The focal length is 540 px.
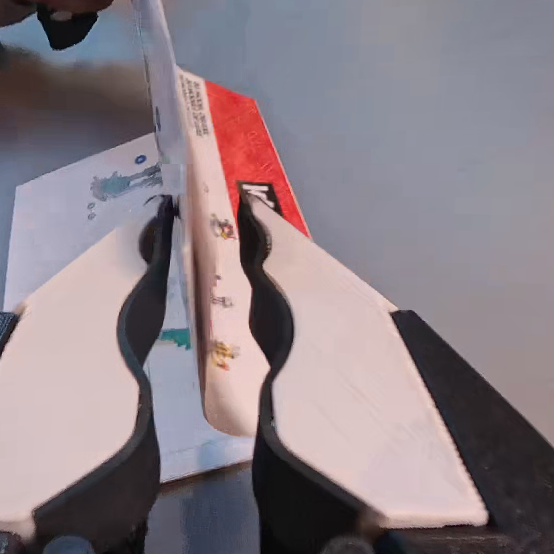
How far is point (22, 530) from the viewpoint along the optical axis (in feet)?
0.20

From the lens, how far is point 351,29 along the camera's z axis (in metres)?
0.31

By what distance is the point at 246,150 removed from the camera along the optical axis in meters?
0.26

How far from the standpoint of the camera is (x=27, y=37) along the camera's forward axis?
16.00 inches

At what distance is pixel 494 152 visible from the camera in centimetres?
23.6

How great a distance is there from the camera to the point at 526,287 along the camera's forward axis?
0.650 feet

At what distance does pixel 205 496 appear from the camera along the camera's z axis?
17.7 cm

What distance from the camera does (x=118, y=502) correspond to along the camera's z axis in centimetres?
6.9

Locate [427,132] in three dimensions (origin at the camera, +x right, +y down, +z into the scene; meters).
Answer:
(0.065, -0.066, 0.251)

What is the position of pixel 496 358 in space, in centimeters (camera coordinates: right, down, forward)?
(6.9, 2.5, 18.6)

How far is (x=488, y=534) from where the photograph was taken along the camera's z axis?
6.7 centimetres
